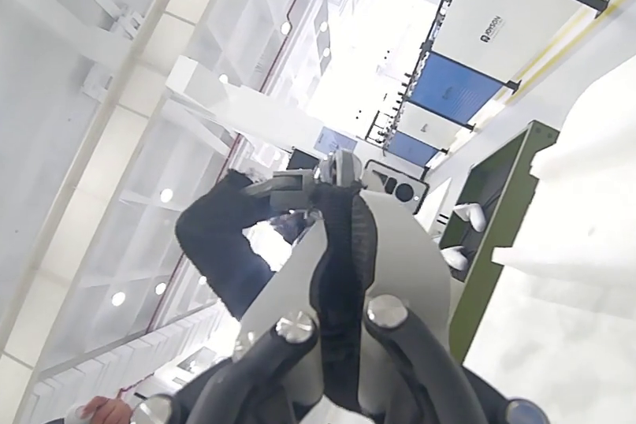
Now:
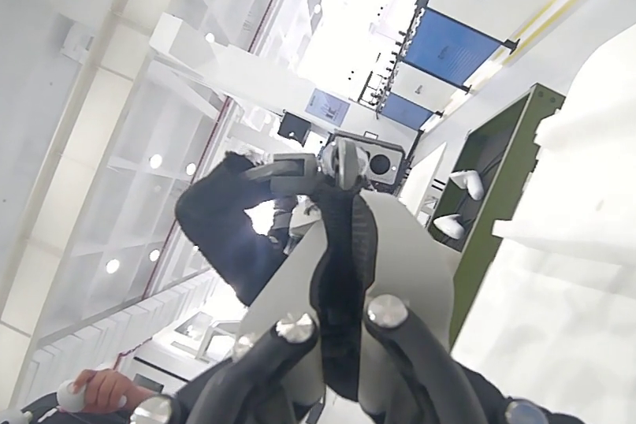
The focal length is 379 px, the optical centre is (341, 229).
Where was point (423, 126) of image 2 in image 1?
[429, 163]
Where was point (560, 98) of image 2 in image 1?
[555, 132]
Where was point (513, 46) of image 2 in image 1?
[515, 86]
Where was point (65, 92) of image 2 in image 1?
[82, 128]
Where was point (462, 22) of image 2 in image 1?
[465, 64]
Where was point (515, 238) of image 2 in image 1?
[514, 265]
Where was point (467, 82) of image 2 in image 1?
[471, 121]
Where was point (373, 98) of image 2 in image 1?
[379, 136]
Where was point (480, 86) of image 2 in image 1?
[483, 124]
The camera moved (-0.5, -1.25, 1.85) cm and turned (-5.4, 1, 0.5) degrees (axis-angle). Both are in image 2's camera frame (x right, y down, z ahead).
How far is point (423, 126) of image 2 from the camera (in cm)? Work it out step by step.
Match in image 1: (429, 163)
Lens distortion: small
Without the rotation = (429, 163) rotated by (5.4, -1, -0.5) degrees = (423, 125)
Parallax in y = 125 − 126 = -1 px, too small to triangulate
Estimated depth ≈ 591.8 cm
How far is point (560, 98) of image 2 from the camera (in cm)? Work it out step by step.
Match in image 1: (555, 132)
Lens distortion: small
Without the rotation = (555, 132) rotated by (5.4, -1, -0.5) degrees = (551, 92)
Parallax in x = 551 − 560 = -9 px, too small to triangulate
Estimated depth ≈ 70.4 cm
